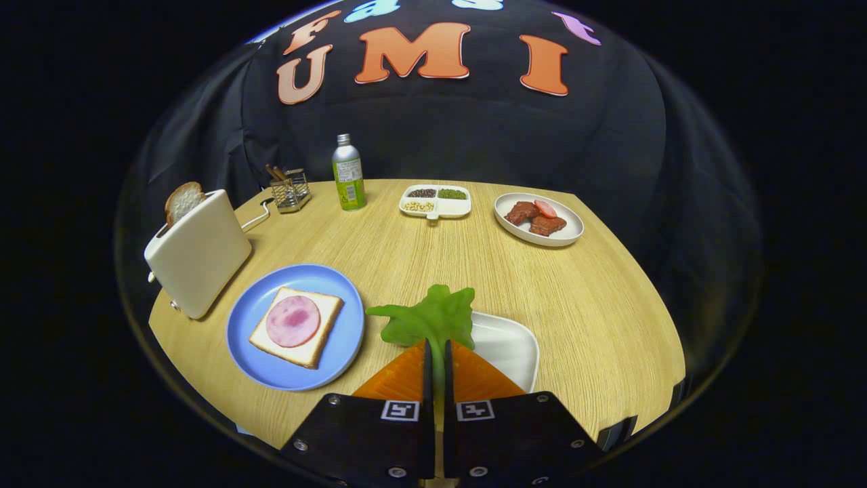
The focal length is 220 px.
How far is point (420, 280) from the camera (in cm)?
31.1
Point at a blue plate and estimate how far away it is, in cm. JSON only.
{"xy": [314, 278], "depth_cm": 28.2}
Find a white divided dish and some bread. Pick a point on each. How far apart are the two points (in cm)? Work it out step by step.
White divided dish: at (450, 207), depth ≈ 47.2 cm
Bread: at (302, 354), depth ≈ 17.8 cm
Gap across the image ≈ 28.9 cm
Depth gap = 47.2 - 17.8 = 29.4 cm
Total distance = sqrt(gap across the image^2 + depth gap^2) = sqrt(28.9^2 + 29.4^2) = 41.2 cm
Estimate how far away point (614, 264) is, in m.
0.344
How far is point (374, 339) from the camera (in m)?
0.231
